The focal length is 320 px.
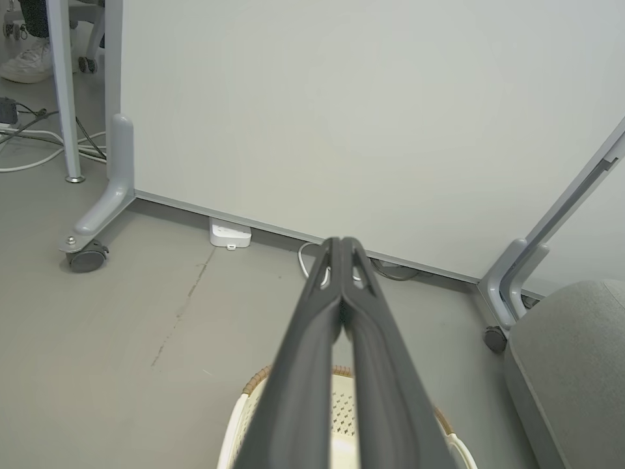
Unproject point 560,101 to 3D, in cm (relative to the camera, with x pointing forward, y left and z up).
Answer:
(55.8, -48.6, 26.1)

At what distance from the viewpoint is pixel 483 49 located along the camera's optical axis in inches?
20.43

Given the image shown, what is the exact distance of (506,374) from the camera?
0.64 m

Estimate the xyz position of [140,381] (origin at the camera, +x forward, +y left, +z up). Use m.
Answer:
(0.520, 0.263, -0.226)

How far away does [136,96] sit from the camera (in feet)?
2.03

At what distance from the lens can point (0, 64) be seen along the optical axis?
47.07 inches

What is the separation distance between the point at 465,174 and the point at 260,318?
53.2 centimetres

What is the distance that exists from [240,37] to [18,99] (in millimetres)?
978

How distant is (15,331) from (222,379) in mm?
324

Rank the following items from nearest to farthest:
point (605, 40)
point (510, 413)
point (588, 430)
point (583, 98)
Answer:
point (588, 430), point (605, 40), point (583, 98), point (510, 413)

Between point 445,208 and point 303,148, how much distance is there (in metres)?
0.36

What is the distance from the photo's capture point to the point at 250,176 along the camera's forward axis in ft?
2.31

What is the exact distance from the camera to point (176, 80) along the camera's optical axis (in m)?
0.59

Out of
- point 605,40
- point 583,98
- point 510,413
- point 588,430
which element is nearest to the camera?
point 588,430

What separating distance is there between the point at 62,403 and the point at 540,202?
0.97 meters

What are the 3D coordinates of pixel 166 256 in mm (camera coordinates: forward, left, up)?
(723, 311, -48)

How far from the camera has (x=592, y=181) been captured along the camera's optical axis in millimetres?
657

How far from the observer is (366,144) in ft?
2.10

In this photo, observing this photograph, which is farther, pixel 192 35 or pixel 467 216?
pixel 467 216

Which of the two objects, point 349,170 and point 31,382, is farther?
point 349,170

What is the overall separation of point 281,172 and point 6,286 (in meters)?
0.52

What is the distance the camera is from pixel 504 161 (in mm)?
642
